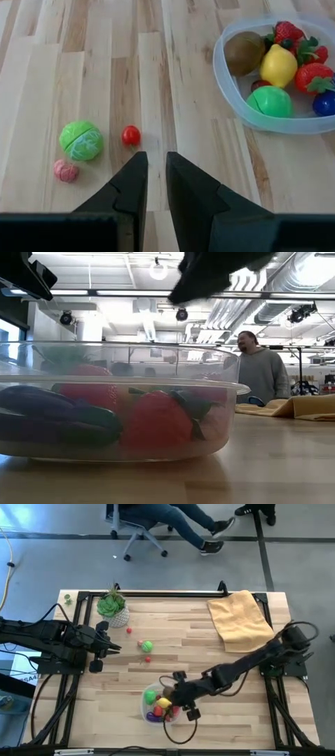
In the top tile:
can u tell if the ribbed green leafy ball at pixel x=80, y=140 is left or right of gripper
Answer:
Left.
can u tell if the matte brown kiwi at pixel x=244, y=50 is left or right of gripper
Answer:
Right.
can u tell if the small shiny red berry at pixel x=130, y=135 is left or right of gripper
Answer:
Left.
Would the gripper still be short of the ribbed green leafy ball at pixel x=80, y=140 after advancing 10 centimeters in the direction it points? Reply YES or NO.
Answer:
YES.
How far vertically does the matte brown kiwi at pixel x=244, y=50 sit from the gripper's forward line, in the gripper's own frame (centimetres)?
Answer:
Up: 3.3 centimeters.
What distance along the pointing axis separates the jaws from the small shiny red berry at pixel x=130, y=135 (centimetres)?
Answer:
Roughly 18.0 centimeters.
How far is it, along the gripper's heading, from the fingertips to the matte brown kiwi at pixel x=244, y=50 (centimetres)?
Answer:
Roughly 23.0 centimeters.
